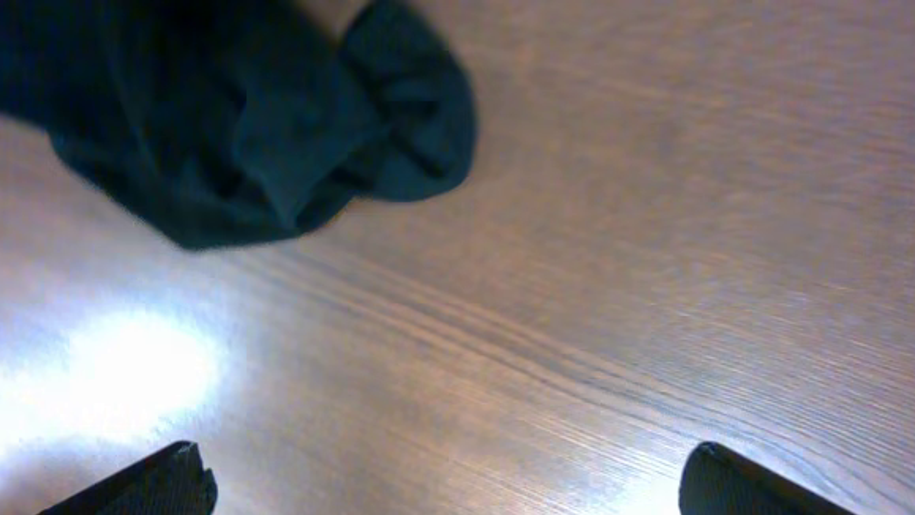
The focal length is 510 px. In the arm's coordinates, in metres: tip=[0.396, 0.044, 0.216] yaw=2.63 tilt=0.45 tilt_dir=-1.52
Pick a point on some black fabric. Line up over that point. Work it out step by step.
Black fabric: at (236, 124)
Going straight down, the gripper lands at: (537, 321)
Gap right in the picture: about -0.196 m
Gap up in the picture: about 0.126 m
Picture right, in the arm's axes = (cos(yaw), sin(yaw)) = (cos(2.63), sin(2.63)) = (-0.872, 0.490)
Picture up, in the arm's axes = (-sin(yaw), cos(yaw)) = (-0.490, -0.872)
Move = gap right * picture right + gap up * picture up = -0.196 * (-0.872, 0.490) + 0.126 * (-0.490, -0.872) = (0.109, -0.206) m
Goal = tip + move = (0.396, 0.044) + (0.109, -0.206) = (0.505, -0.162) m
Length of the move = sqrt(0.109^2 + (-0.206)^2) = 0.233 m
Already lined up (within 0.02 m)? 0.233 >= 0.02, so no
